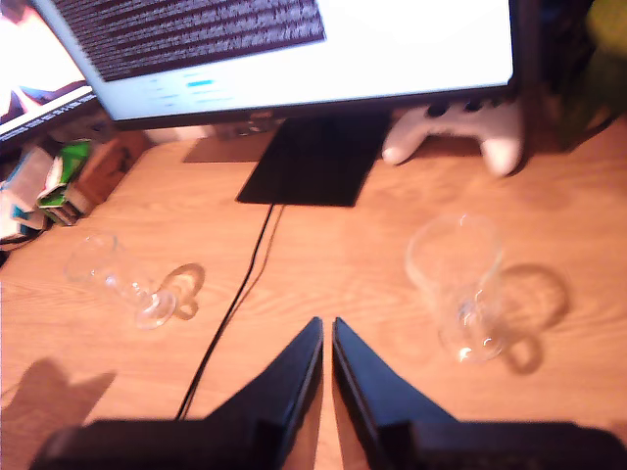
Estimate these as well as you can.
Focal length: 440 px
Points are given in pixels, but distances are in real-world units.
Q: distance between the spot at x=318, y=70 and the spot at x=186, y=283? About 30.0 centimetres.
Which one is farther, camera-wise: the spot at x=276, y=223 or the spot at x=318, y=70? The spot at x=276, y=223.
Would you say the spot at x=388, y=423 is behind the spot at x=271, y=274, depth-wise, from the camera's view? True or false? False.
What is the true 3D distance from the spot at x=43, y=181 to the spot at x=276, y=223? About 45.8 centimetres.
The spot at x=527, y=139 from the spot at x=271, y=274, distance? About 32.6 centimetres.
Report the depth value at the spot at x=43, y=181. About 75.5 centimetres.
